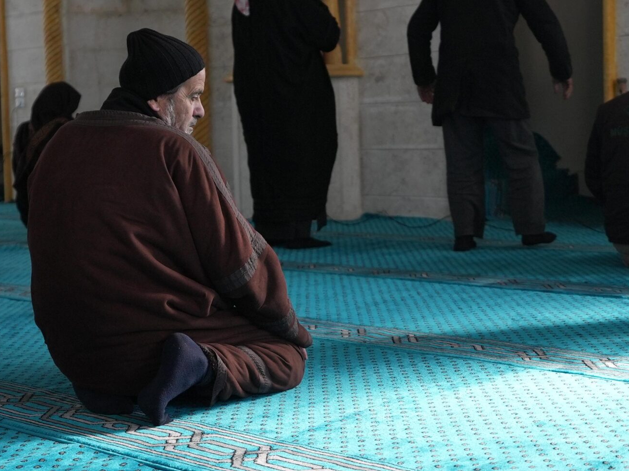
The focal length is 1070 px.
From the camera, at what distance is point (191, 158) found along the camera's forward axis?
85.0 inches

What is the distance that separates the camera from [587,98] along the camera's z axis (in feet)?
22.5

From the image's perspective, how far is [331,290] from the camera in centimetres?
391

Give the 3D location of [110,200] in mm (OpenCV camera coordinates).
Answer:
(-411, -69, 2123)

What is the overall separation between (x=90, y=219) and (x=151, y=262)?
0.15 metres

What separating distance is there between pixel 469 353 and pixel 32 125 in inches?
107

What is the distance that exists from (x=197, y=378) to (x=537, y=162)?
299 cm

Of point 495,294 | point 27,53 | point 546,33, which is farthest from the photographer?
point 27,53

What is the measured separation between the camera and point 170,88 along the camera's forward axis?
7.33ft

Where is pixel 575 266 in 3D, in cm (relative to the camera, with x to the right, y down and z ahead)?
(102, 12, 437)

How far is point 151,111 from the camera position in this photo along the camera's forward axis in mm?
2232

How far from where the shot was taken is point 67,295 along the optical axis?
219 cm

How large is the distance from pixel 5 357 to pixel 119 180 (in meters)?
1.02

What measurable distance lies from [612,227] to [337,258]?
1201mm

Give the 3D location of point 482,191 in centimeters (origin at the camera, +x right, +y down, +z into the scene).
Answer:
(76, -21, 497)

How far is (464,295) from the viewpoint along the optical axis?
3.78 metres

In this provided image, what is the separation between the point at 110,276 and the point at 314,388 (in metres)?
0.62

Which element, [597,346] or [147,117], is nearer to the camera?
[147,117]

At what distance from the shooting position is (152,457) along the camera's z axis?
200 cm

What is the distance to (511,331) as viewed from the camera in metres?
3.15

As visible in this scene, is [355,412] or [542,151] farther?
[542,151]

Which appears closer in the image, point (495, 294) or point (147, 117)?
point (147, 117)

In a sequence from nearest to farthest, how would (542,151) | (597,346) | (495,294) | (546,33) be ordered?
(597,346), (495,294), (546,33), (542,151)
